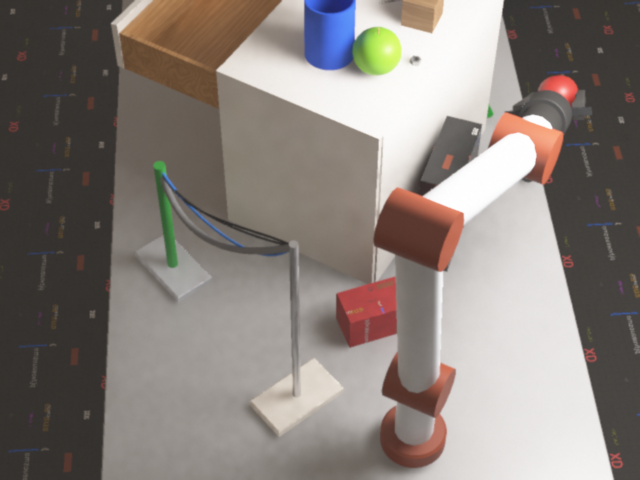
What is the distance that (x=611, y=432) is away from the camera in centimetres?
277.7

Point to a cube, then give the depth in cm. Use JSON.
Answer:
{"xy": [422, 14], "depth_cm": 203.1}

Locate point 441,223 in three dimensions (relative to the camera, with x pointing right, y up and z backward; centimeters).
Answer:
(13.9, 1.9, -147.8)

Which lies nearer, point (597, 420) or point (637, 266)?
point (597, 420)

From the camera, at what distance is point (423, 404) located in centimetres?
182.8

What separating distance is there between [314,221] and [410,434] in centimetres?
41.1

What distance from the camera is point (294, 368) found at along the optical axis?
1957 mm

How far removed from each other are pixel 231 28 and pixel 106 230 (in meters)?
1.038

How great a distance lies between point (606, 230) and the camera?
3.139 metres

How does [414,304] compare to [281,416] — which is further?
[281,416]

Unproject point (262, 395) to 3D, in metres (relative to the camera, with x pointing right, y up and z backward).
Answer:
(-0.090, -0.243, -2.020)

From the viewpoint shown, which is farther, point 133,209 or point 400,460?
point 133,209

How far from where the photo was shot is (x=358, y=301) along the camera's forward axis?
2.070 metres

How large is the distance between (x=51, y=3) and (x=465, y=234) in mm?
1868

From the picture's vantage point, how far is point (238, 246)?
1.899 meters

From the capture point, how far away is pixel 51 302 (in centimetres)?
299.6

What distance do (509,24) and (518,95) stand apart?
47.36 inches

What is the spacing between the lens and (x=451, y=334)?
6.935ft
